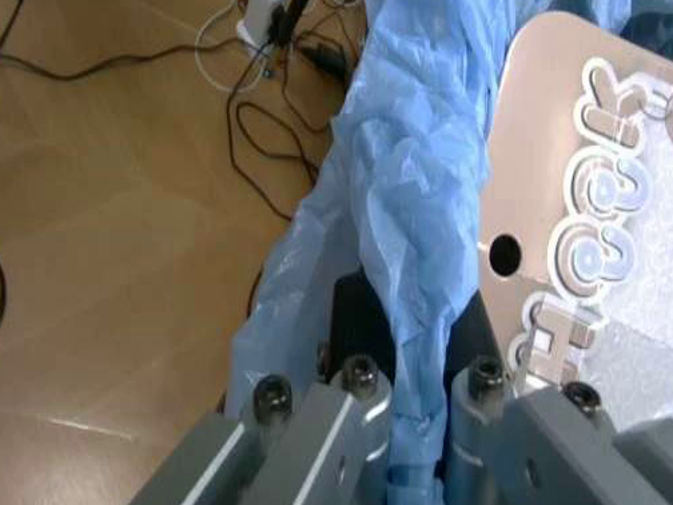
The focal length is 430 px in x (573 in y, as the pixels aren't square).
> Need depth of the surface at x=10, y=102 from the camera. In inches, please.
35.9 in
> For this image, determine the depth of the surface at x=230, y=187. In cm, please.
104.5 cm
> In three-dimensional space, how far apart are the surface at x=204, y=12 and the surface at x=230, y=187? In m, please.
0.421 m
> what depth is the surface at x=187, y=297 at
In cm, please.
91.2 cm
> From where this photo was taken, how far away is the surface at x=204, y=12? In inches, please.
47.6 in
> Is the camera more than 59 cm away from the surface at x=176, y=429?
Yes
